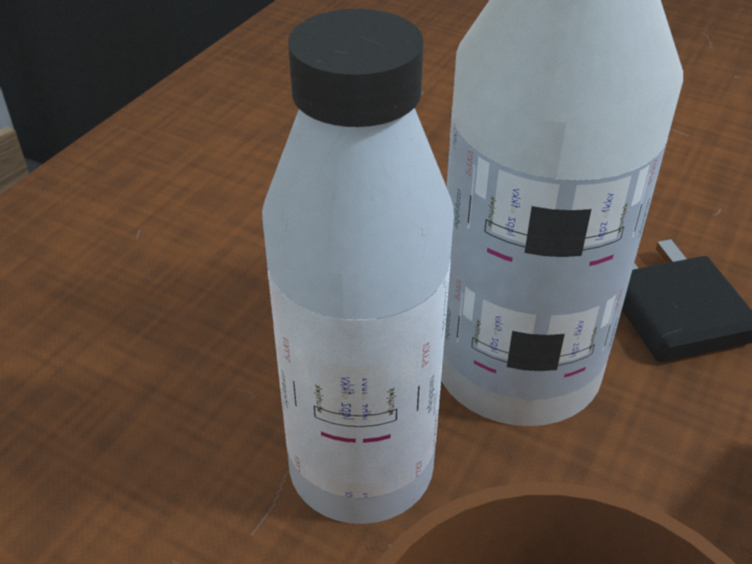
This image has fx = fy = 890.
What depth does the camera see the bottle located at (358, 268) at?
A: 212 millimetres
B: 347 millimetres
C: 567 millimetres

A

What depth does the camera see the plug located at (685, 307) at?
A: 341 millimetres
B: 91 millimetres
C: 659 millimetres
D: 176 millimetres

A

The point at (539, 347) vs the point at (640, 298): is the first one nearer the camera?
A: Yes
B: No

A

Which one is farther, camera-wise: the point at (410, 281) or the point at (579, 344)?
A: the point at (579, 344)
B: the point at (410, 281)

A

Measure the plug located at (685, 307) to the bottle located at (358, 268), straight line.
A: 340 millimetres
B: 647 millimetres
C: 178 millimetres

C

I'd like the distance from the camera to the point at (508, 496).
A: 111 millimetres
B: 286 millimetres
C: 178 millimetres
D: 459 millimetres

C

